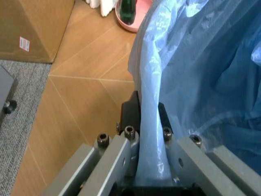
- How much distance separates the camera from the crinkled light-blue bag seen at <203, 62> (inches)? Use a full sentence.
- From the viewpoint of this photo, the crinkled light-blue bag seen at <203, 62> is 8.0 inches away.
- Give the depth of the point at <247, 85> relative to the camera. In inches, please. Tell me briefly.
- The point at <247, 85> sits 7.6 inches from the camera.
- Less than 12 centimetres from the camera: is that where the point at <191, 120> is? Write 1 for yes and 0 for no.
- 0
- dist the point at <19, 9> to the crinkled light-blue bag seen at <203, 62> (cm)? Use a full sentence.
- The distance separating the point at <19, 9> and the crinkled light-blue bag seen at <203, 62> is roughly 47.6 centimetres.
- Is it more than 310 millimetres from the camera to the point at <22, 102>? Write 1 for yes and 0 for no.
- 1
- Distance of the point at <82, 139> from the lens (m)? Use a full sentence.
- The camera sees the point at <82, 139> at a depth of 0.426 metres.
